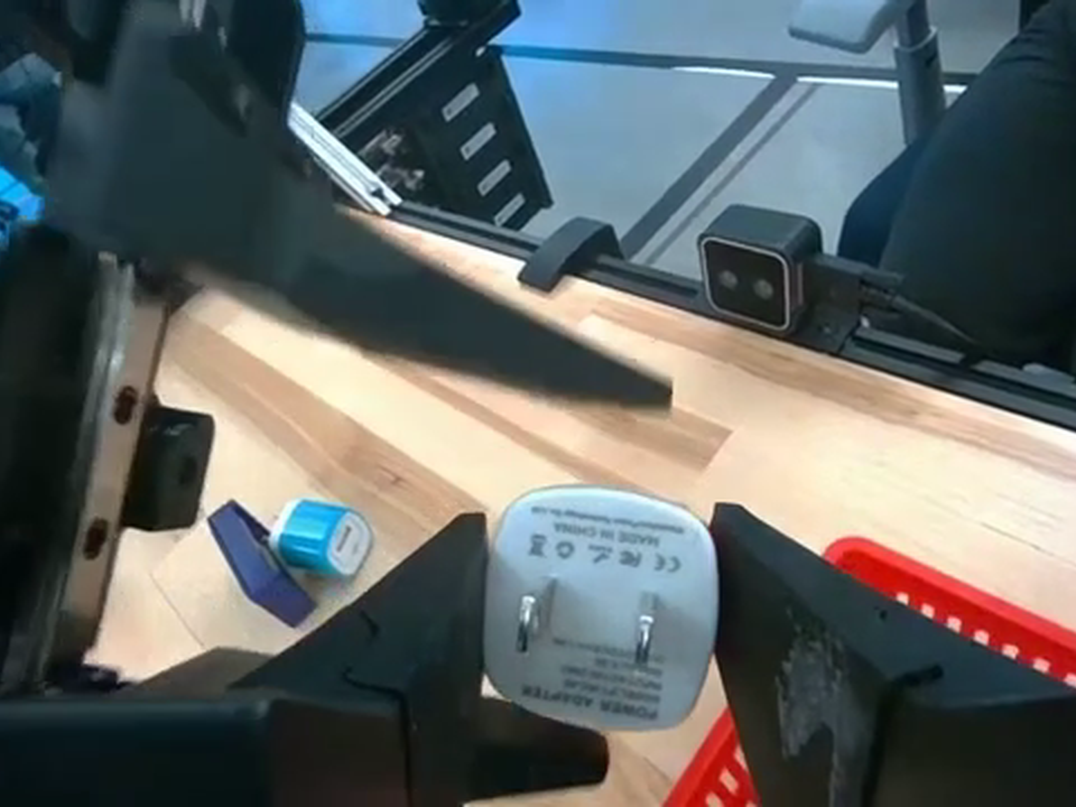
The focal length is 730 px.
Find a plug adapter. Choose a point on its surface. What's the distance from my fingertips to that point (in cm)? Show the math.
Where the fingertips would meet: at (601, 538), depth ≈ 11.0 cm
Plug adapter: at (601, 606), depth ≈ 9.2 cm
Ahead = object depth − fingertip depth = 9.2 − 11.0 = -1.8 cm
Right of the fingertips ≈ -0.2 cm
Down from the fingertips ≈ 0.6 cm
Distance = √(ahead² + right² + down²) = √((-1.8)² + (-0.2)² + 0.6²) = 1.9 cm
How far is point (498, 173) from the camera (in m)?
0.737
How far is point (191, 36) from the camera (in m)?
0.091
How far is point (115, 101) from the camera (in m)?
0.085
